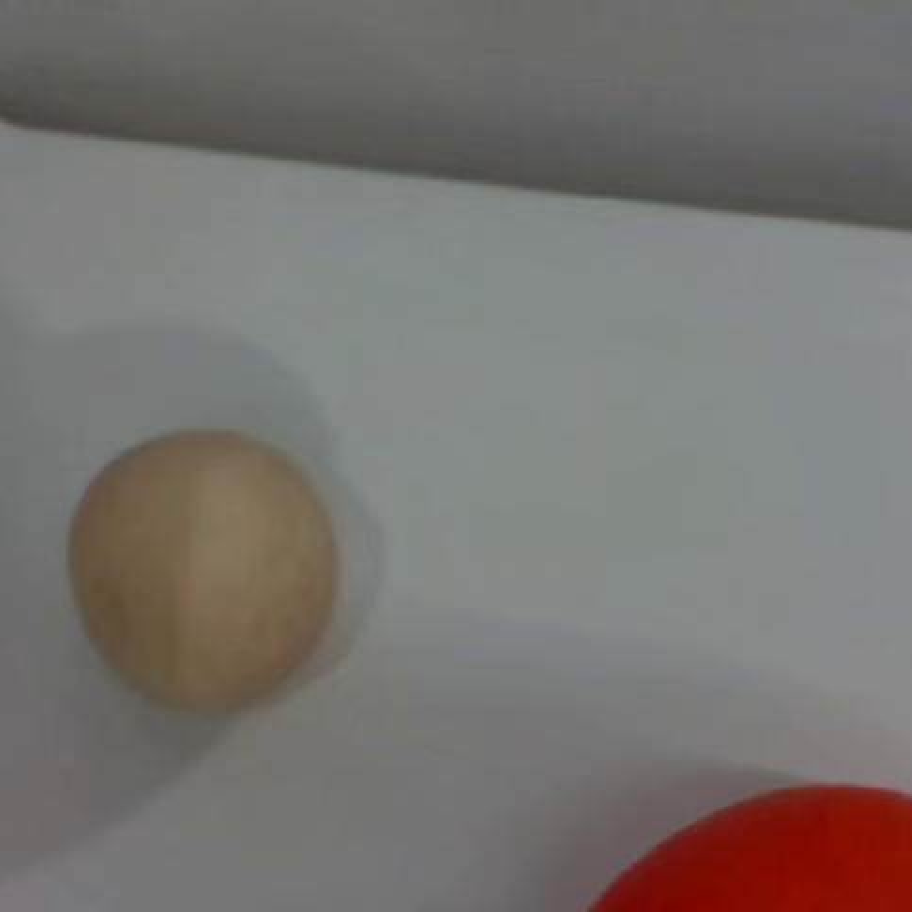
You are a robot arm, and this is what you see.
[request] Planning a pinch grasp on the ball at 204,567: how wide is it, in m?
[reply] 0.055m
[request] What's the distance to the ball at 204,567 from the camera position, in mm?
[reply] 225mm
